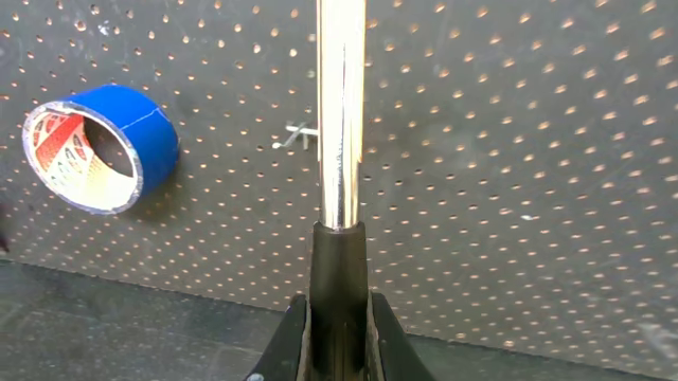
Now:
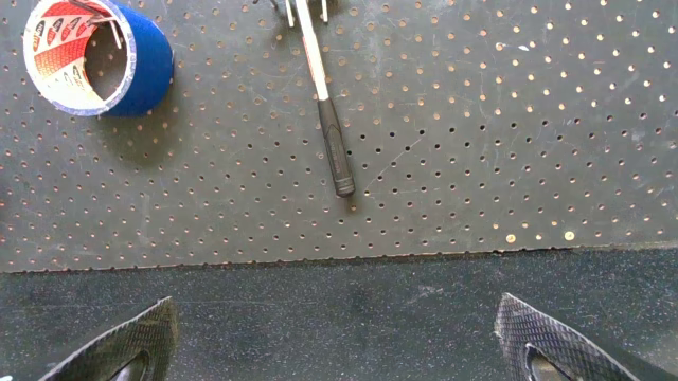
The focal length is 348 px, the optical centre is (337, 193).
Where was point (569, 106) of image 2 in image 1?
[549, 267]
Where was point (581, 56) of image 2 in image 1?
[575, 236]
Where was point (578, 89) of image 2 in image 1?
[563, 258]
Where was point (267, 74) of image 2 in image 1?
[274, 180]
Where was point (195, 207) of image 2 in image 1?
[194, 258]
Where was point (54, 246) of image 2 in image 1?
[63, 254]
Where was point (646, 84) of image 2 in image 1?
[621, 268]
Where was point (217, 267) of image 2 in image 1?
[211, 300]
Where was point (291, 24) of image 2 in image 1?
[305, 148]
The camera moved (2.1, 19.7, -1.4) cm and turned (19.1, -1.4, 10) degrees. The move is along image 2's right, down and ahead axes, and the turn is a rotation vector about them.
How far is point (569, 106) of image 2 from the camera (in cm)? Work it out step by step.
Same point in image 1: (549, 267)
Lens distortion: small
With the camera's turn undone = (549, 267) rotated by (-19.1, 1.4, -10) degrees = (610, 357)
Disparity in y = 357 - 106 = 251 px
Pixels from centre = 357 - 193 = 164 px
Depth = (focal length * move down - pixels from centre * move ahead) / disparity = (348 * 19.7 - 164 * (-1.4)) / 251 = (6855.6 - (-229.6)) / 251 = 7085.2 / 251 = 28.2 cm
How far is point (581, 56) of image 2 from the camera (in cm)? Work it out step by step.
Same point in image 1: (575, 236)
Lens distortion: small
With the camera's turn undone = (575, 236) rotated by (-19.1, 1.4, -10) degrees = (623, 315)
Disparity in y = 315 - 56 = 259 px
Pixels from centre = 315 - 193 = 122 px
Depth = (focal length * move down - pixels from centre * move ahead) / disparity = (348 * 19.7 - 122 * (-1.4)) / 259 = (6855.6 - (-170.8)) / 259 = 7026.4 / 259 = 27.1 cm
